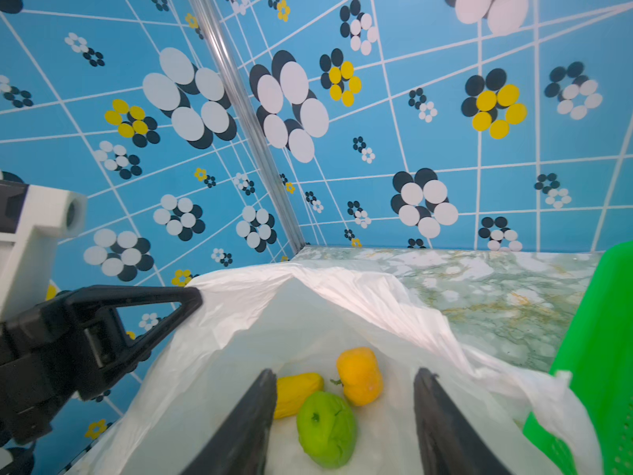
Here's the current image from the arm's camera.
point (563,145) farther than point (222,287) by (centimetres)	17
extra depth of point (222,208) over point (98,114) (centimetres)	20
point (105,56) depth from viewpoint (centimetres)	58
